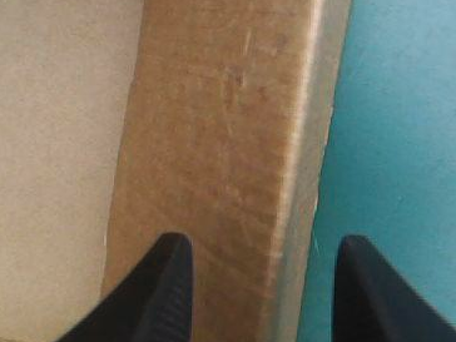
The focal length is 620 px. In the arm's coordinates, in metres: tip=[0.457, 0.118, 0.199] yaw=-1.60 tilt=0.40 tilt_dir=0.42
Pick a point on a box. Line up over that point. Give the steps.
Box: pixel (13, 26)
Going straight down, the gripper lands at: (268, 269)
Error right in the image ≈ -0.122 m
Error up in the image ≈ 0.066 m
Image right, in the arm's axes = (cos(yaw), sin(yaw)) = (cos(-1.60), sin(-1.60)) = (-0.029, -1.000)
Image up, in the arm's axes = (-sin(yaw), cos(yaw)) = (1.000, -0.029)
Move = error right × image right + error up × image up = -0.122 × (-0.029, -1.000) + 0.066 × (1.000, -0.029) = (0.070, 0.120) m
Target = tip + move = (0.457, 0.118) + (0.070, 0.120) = (0.527, 0.238) m
Length of the move = √(0.070² + 0.120²) = 0.139 m
Lined up already (within 0.02 m)? 0.139 ≥ 0.02, so no
